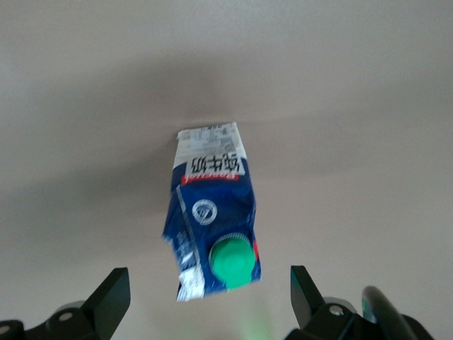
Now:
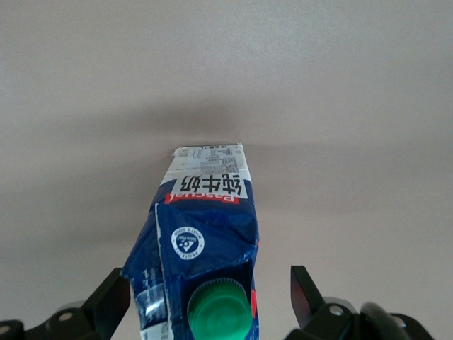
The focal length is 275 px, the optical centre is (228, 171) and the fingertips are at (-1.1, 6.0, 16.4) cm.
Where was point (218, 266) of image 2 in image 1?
[228, 226]
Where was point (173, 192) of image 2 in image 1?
[186, 174]
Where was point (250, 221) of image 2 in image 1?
[249, 191]
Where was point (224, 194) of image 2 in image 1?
[226, 173]
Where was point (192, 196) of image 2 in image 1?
[202, 177]
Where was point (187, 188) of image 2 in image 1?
[197, 169]
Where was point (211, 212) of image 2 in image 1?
[218, 188]
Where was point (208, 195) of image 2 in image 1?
[214, 175]
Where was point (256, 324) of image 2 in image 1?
[258, 265]
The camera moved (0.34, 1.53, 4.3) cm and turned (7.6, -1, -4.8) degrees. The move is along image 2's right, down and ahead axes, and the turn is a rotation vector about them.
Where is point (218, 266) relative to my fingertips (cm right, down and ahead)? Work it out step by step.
Same point in image 1: (228, 226)
Lens distortion: small
With the camera's turn undone = (228, 226) rotated by (-7.6, 1, 4.8) degrees = (227, 265)
Disparity in x = 227 - 218 = 9 px, too small to triangulate
Depth by eye ≈ 13.2 cm
Right of the camera = (x - centre x) * depth / focal length = (218 - 228) * 13.2 / 275 = -0.5 cm
Down from the camera = (y - centre y) * depth / focal length = (266 - 171) * 13.2 / 275 = 4.6 cm
Offset = (right, down, depth) - fingertips = (-0.5, 4.6, 13.2) - (-1.1, 6.0, 16.4) = (0.6, -1.4, -3.2) cm
Between the fingers? maybe
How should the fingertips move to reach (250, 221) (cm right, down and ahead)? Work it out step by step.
Same point in image 1: (249, 191)
Lens distortion: small, but the parallax is too slight for a reliable depth
Depth by eye ≈ 15.1 cm
Right of the camera = (x - centre x) * depth / focal length = (250 - 228) * 15.1 / 275 = 1.2 cm
Down from the camera = (y - centre y) * depth / focal length = (221 - 171) * 15.1 / 275 = 2.7 cm
Offset = (right, down, depth) - fingertips = (1.2, 2.7, 15.1) - (-1.1, 6.0, 16.4) = (2.3, -3.3, -1.3) cm
Between the fingers? no
